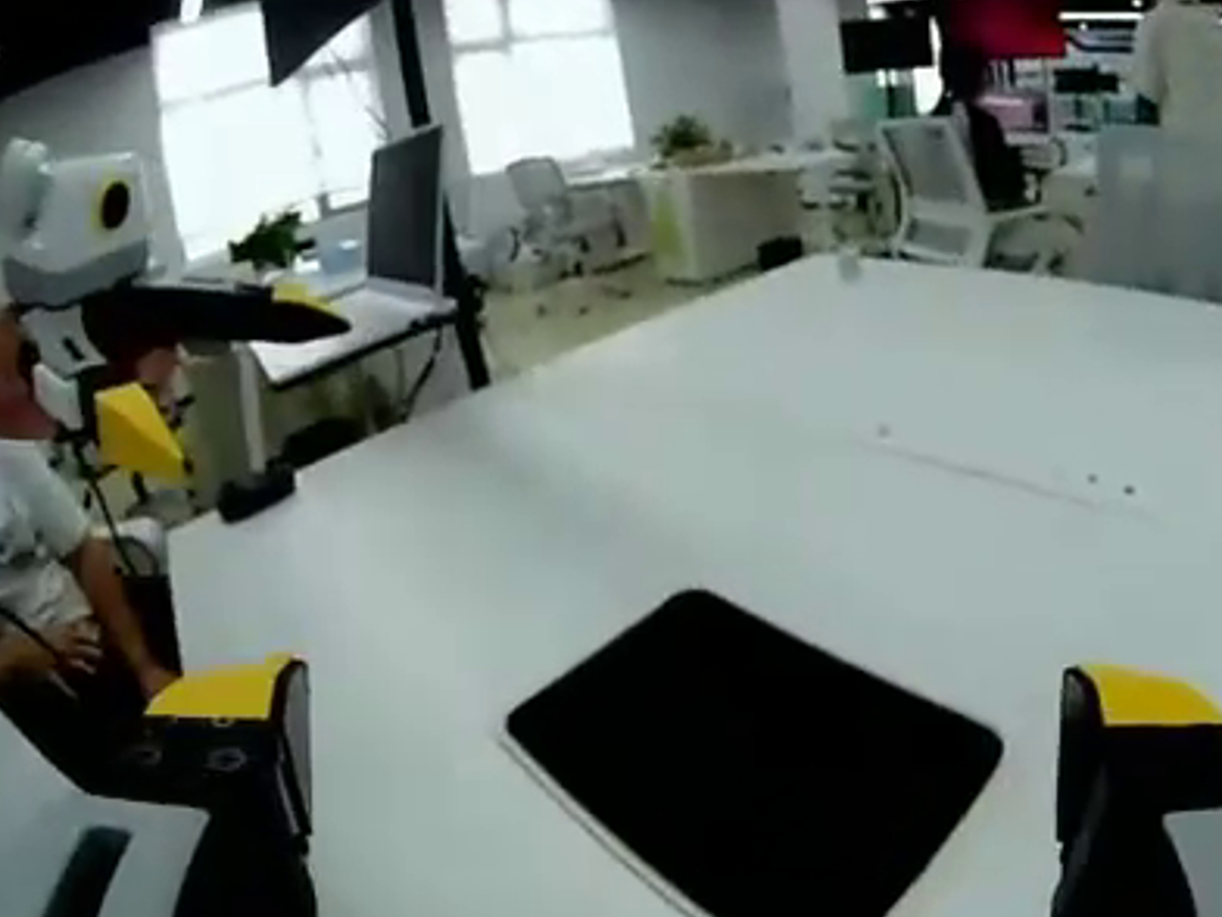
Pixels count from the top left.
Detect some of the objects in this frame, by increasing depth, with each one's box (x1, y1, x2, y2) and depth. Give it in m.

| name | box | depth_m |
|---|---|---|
| black computer monitor | [365, 125, 446, 293] | 0.933 |
| white office chair | [879, 119, 1069, 271] | 2.059 |
| green potted plant | [228, 209, 315, 271] | 2.486 |
| black computer monitor | [839, 16, 935, 75] | 3.474 |
| white desk | [645, 150, 854, 284] | 4.032 |
| green potted plant | [652, 112, 726, 165] | 4.296 |
| white office chair | [505, 156, 627, 287] | 4.386 |

